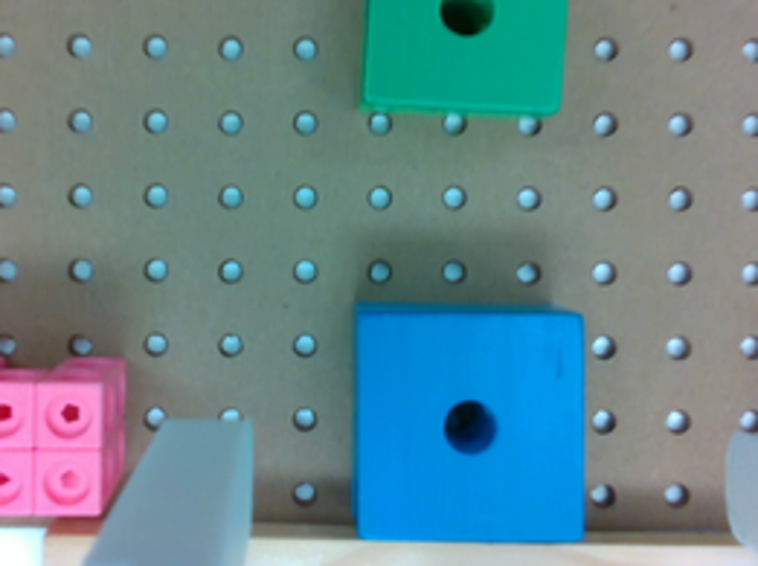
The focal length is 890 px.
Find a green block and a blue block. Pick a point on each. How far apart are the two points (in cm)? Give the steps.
Green block: pixel (466, 24), depth ≈ 29.5 cm
Blue block: pixel (469, 396), depth ≈ 27.2 cm
Gap in the image plane ≈ 11.8 cm
Depth gap = 29.5 - 27.2 = 2.3 cm
Straight-line distance = √(gap in the image plane² + depth gap²) = √(11.8² + 2.3²) = 12.0 cm
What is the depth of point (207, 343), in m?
0.302
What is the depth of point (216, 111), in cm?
30.1
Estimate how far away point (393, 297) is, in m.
0.302
